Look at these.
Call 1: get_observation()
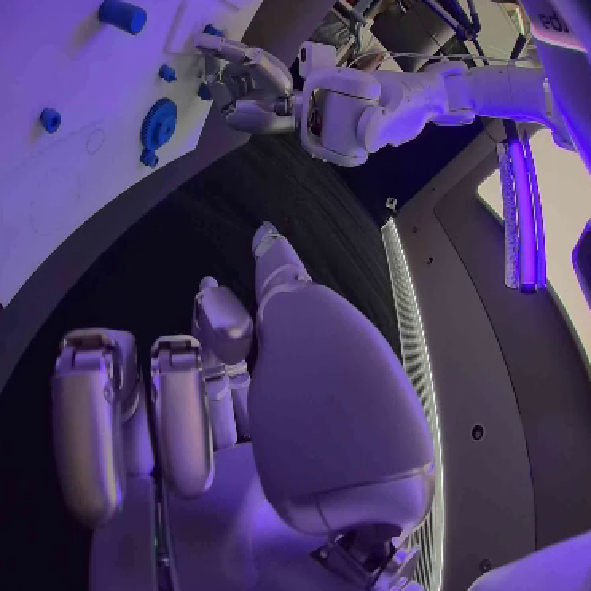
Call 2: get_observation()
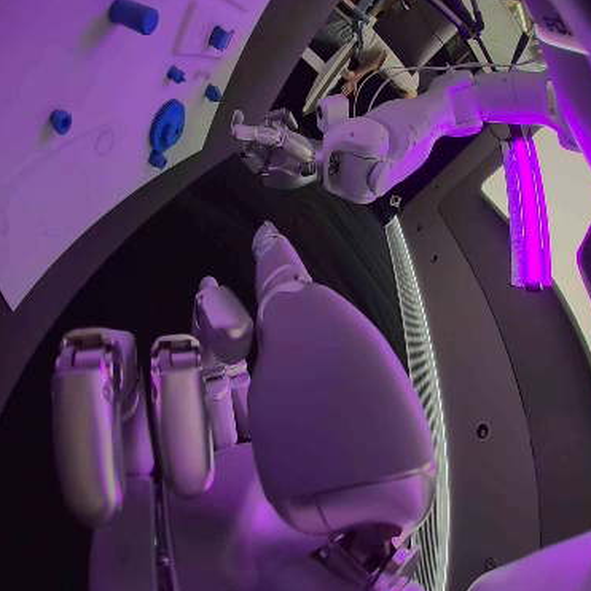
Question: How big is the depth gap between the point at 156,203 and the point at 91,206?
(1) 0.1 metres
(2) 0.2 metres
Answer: (2) 0.2 metres

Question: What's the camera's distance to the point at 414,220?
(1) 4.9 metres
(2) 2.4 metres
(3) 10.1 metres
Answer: (2) 2.4 metres

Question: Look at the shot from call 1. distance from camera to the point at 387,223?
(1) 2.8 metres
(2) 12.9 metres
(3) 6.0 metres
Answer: (1) 2.8 metres

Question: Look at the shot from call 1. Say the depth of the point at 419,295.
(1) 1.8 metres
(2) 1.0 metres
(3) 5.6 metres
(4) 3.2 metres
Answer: (1) 1.8 metres

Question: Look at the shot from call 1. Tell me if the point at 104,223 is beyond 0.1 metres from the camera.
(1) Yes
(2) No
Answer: (1) Yes

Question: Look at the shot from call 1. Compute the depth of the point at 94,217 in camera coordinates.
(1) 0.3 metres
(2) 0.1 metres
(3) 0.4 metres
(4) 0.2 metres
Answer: (4) 0.2 metres

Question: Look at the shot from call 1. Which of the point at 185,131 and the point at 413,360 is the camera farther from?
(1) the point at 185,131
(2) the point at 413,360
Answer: (2) the point at 413,360

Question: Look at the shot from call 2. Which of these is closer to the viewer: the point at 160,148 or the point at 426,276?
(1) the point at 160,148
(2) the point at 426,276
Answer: (1) the point at 160,148

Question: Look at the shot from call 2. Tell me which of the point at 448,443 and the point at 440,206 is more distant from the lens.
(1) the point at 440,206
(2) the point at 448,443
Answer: (1) the point at 440,206

